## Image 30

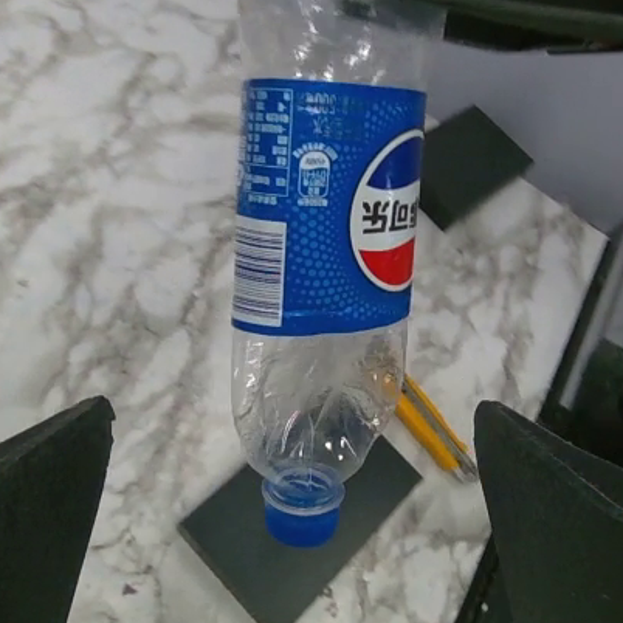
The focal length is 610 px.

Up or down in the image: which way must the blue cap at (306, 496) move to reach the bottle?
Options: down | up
up
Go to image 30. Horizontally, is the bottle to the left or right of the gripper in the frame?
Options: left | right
right
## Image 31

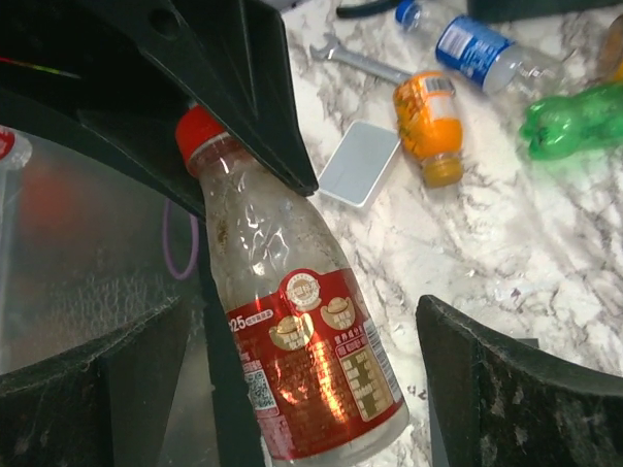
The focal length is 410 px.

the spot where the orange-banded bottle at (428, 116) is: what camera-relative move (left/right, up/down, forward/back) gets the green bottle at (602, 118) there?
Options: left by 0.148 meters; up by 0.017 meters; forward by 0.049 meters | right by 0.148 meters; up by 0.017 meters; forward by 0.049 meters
left by 0.148 meters; up by 0.017 meters; forward by 0.049 meters
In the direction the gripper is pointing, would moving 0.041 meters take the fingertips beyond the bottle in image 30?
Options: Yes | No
No
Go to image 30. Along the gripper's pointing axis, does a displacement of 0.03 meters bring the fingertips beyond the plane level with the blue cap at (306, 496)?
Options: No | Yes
Yes
